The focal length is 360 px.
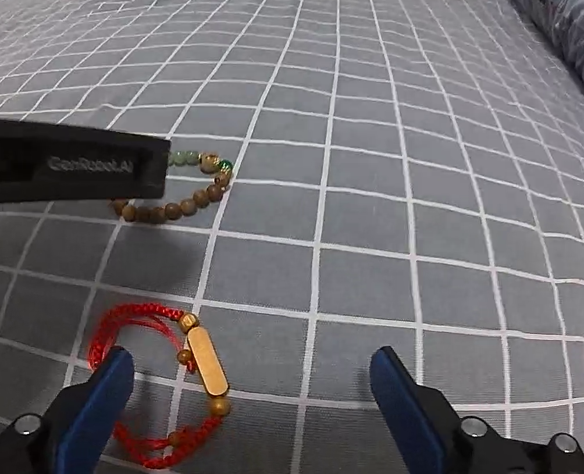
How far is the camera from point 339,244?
0.173 metres

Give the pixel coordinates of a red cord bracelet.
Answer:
[152,392]

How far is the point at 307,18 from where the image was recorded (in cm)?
37.3

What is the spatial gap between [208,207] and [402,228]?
0.332 feet

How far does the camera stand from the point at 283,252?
0.167 metres

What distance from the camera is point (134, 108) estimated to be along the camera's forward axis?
0.230 m

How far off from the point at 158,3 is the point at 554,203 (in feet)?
1.656

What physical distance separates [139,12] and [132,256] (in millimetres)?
389

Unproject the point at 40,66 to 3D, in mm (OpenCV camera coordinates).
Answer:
(-262, -191, 283)

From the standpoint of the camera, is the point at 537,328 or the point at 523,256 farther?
the point at 523,256

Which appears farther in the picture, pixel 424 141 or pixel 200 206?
pixel 424 141

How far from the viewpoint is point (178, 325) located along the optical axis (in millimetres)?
138

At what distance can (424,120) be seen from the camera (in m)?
0.251

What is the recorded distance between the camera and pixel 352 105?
25.1 centimetres

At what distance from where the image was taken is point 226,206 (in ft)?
0.589

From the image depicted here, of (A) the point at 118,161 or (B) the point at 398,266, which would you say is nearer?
(A) the point at 118,161

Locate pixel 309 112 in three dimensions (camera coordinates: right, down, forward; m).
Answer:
(0.013, -0.086, 0.239)

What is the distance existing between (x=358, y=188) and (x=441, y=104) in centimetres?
14.5
